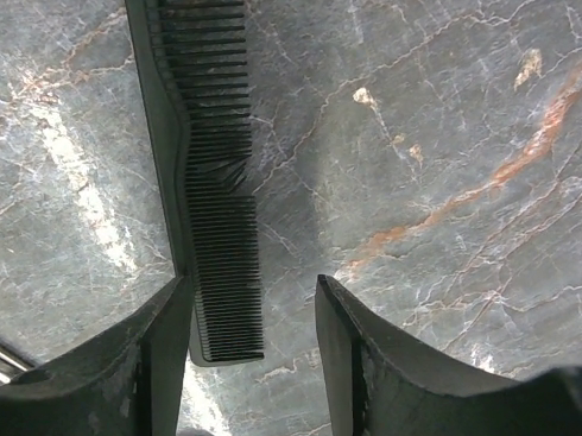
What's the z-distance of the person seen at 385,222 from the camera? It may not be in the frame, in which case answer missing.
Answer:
missing
From where this photo was taken, how far away is the loose comb seen at 215,174? It may not be in the frame, in which case answer missing.
Answer:
That's 13.5 centimeters.
